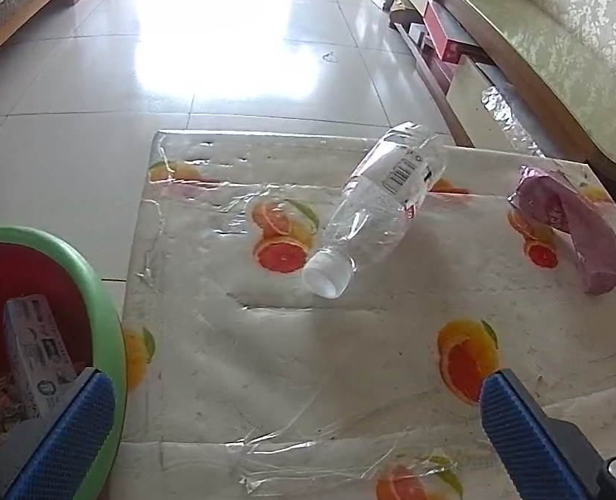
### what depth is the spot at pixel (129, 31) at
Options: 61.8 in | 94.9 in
61.8 in

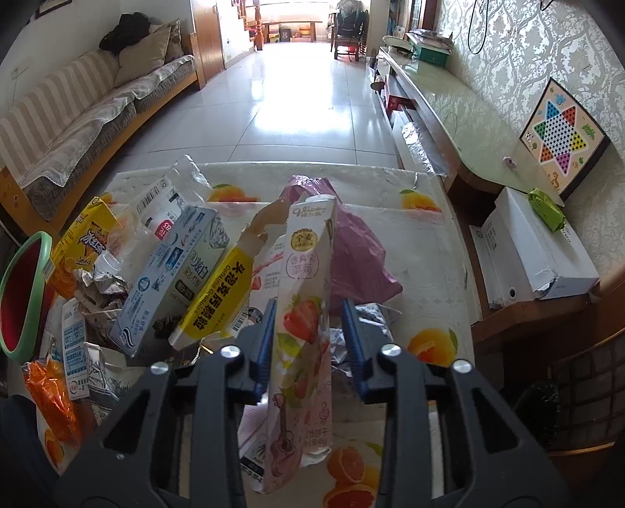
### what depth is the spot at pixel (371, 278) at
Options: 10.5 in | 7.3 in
7.3 in

